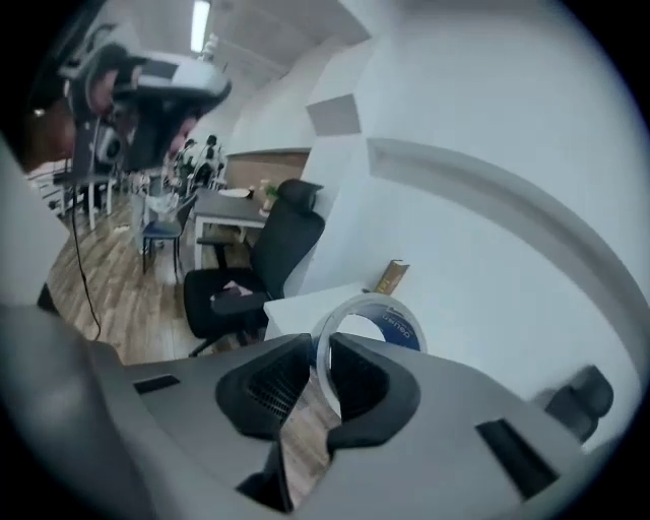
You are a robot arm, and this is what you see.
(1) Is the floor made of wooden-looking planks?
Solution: Yes, the floor has a wood-plank look.
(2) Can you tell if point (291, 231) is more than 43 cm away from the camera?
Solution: yes
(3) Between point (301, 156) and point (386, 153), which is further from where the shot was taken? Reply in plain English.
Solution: Point (301, 156).
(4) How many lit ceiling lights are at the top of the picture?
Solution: One
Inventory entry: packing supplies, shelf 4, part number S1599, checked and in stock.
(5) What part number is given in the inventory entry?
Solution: S1599
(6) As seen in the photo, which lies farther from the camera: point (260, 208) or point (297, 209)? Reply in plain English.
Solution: Point (260, 208) is further.
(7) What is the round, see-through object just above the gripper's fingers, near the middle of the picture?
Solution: A roll of clear tape
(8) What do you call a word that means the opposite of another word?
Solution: A word that means the opposite of another is called an antonym.
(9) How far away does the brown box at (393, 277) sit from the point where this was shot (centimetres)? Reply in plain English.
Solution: It's roughly 62.5 cm from the lens.
